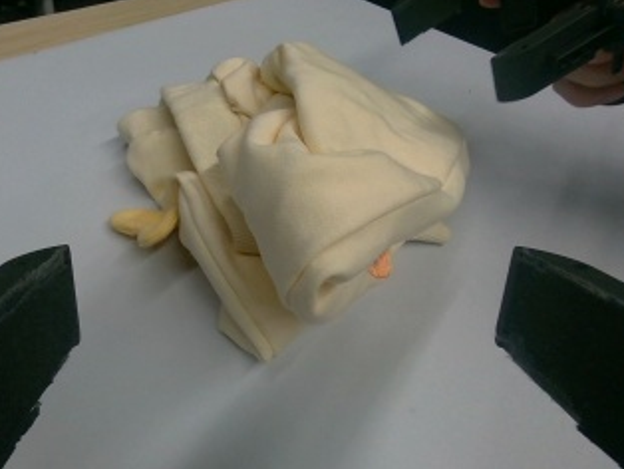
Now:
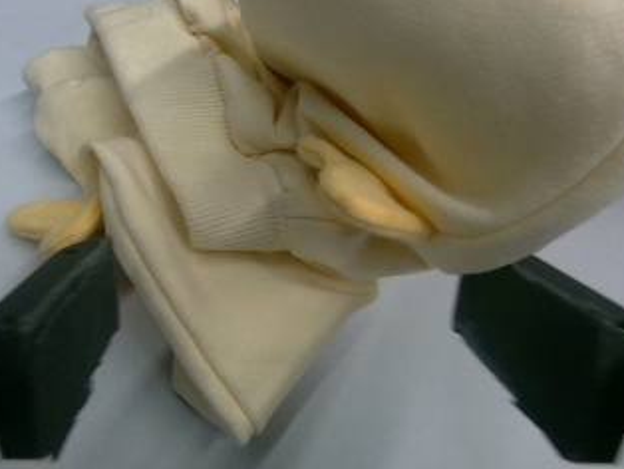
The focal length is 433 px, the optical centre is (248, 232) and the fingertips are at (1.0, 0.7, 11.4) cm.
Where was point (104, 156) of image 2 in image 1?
[184, 183]
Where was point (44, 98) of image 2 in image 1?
[135, 142]
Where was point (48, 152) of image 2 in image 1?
[135, 178]
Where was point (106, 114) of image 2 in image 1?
[174, 154]
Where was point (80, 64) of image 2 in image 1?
[158, 120]
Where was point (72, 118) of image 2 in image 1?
[154, 156]
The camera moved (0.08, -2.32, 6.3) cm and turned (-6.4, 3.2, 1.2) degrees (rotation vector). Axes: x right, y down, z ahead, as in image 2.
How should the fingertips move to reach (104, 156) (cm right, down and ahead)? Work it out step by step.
Same point in image 1: (184, 183)
Lens distortion: small
Corrected for the turn = (184, 183) rotated by (6.4, -3.2, -1.2) degrees = (156, 134)
Parallax in x = 156 - 104 = 52 px
Pixels from centre = 156 - 248 = -92 px
Depth = (focal length * move right - pixels from centre * move ahead) / parallax = (433 * 0.08 - (-92) * 6.3) / 52 = (34.64 - (-579.6)) / 52 = 614.24 / 52 = 11.8 cm
Right of the camera = (x - centre x) * depth / focal length = (104 - 248) * 11.8 / 433 = -3.9 cm
Down from the camera = (y - centre y) * depth / focal length = (156 - 232) * 11.8 / 433 = -2.1 cm
From the fingertips = (right, down, depth) - fingertips = (-3.9, -2.1, 11.8) - (1.0, 0.7, 11.4) = (-4.9, -2.8, 0.4) cm
Between the fingers? no
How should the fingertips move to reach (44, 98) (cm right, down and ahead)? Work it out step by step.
Same point in image 1: (135, 142)
Lens distortion: small
Corrected for the turn = (135, 142) rotated by (6.4, -3.2, -1.2) degrees = (102, 91)
Parallax in x = 102 - 44 = 58 px
Pixels from centre = 102 - 248 = -146 px
Depth = (focal length * move right - pixels from centre * move ahead) / parallax = (433 * 0.08 - (-146) * 6.3) / 58 = (34.64 - (-919.8)) / 58 = 954.44 / 58 = 16.5 cm
Right of the camera = (x - centre x) * depth / focal length = (44 - 248) * 16.5 / 433 = -7.8 cm
Down from the camera = (y - centre y) * depth / focal length = (98 - 232) * 16.5 / 433 = -5.1 cm
From the fingertips = (right, down, depth) - fingertips = (-7.8, -5.1, 16.5) - (1.0, 0.7, 11.4) = (-8.8, -5.8, 5.1) cm
Between the fingers? no
